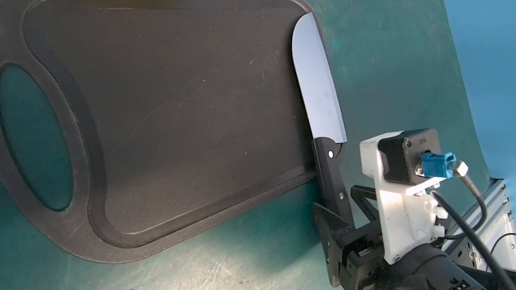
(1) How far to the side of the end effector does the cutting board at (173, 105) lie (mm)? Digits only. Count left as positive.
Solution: 87
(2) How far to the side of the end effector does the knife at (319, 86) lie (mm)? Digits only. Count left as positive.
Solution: -53
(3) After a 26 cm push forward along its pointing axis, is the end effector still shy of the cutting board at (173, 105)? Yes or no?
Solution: No.
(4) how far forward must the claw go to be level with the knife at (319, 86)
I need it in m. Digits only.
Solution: 0.227
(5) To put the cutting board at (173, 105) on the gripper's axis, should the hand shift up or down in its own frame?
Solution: up
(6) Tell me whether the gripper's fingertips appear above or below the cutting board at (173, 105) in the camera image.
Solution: Below.
